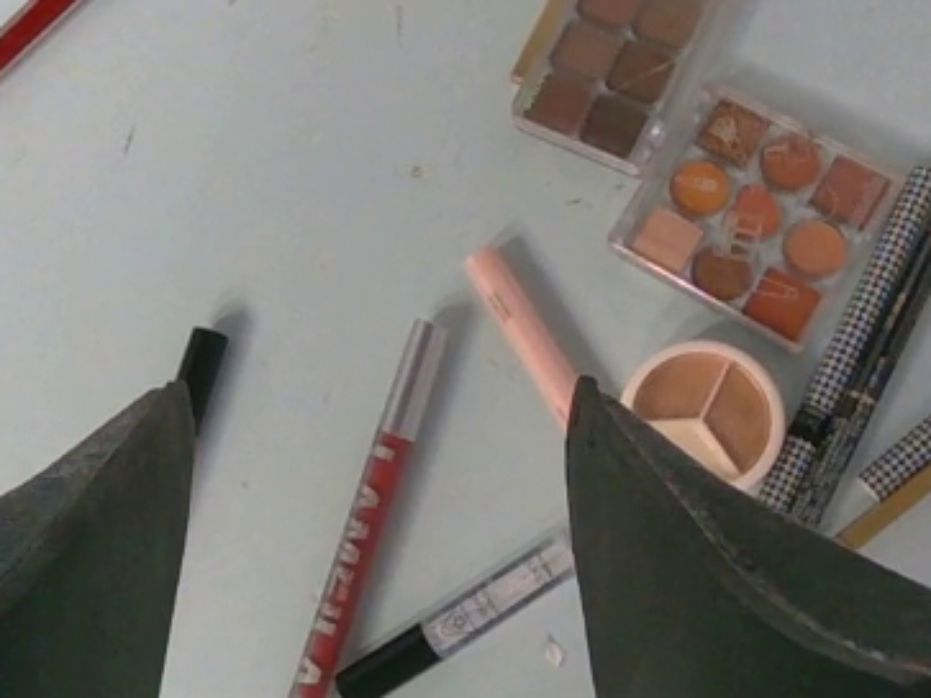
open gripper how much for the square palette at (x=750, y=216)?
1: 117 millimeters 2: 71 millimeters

2

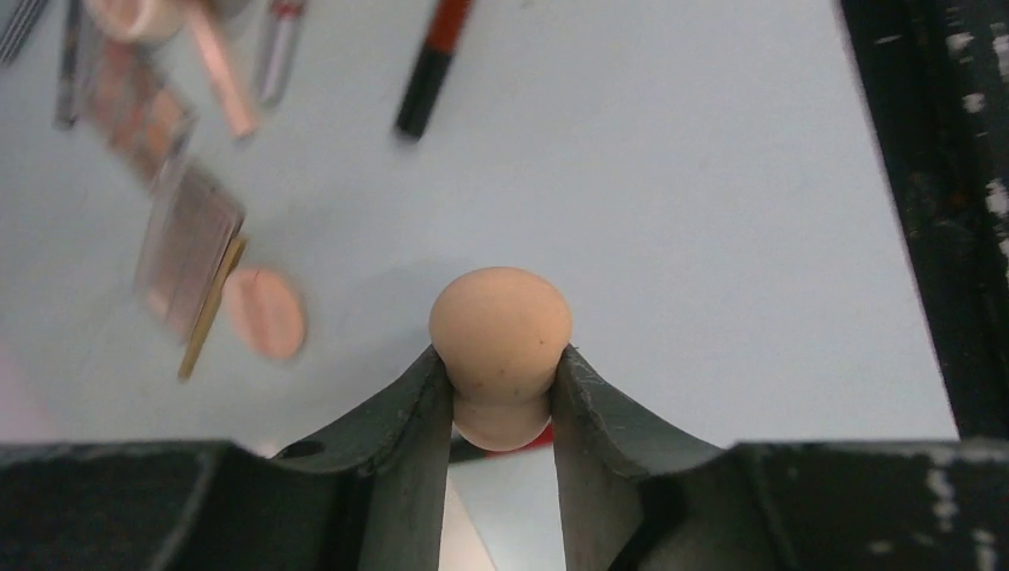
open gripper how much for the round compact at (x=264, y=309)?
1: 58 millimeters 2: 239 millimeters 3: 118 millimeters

1

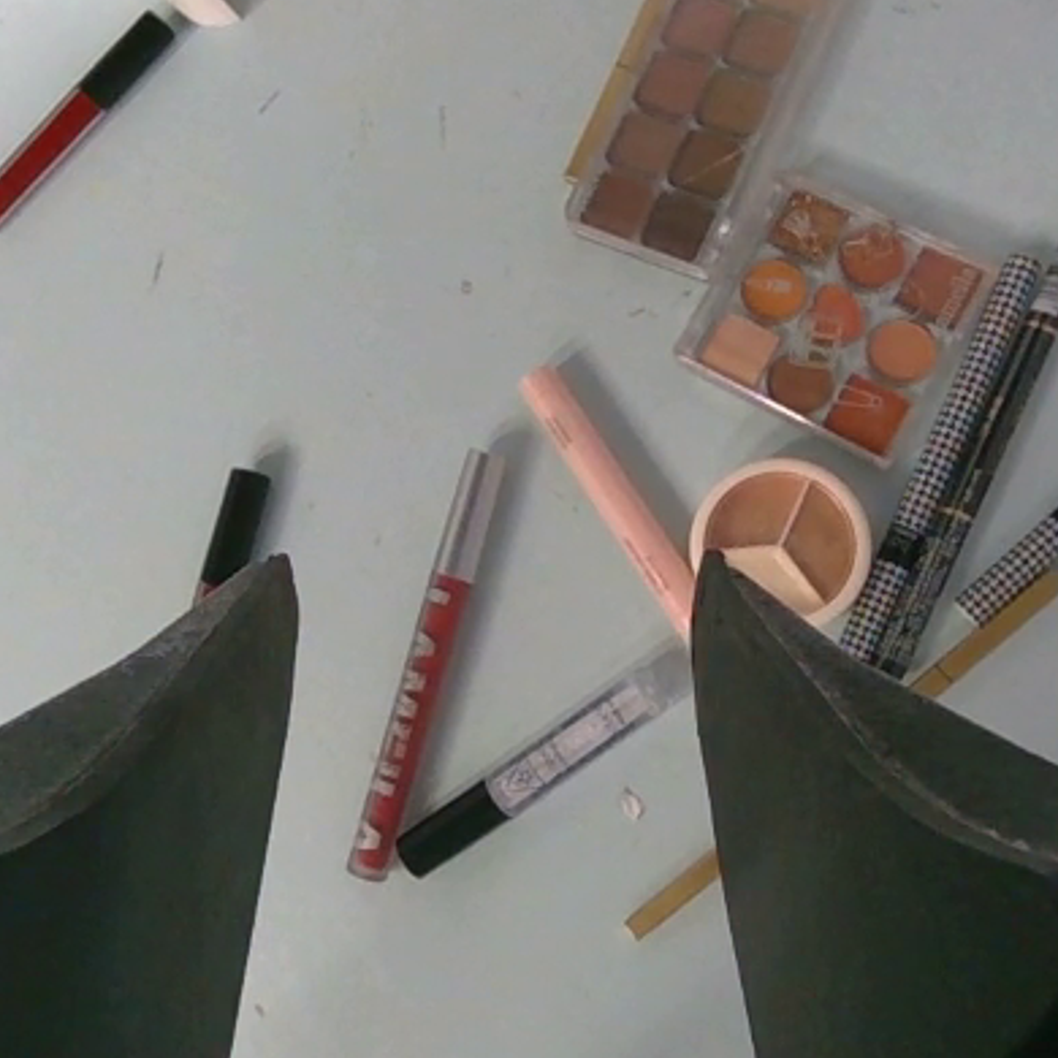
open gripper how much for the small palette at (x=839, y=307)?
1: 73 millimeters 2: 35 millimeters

1

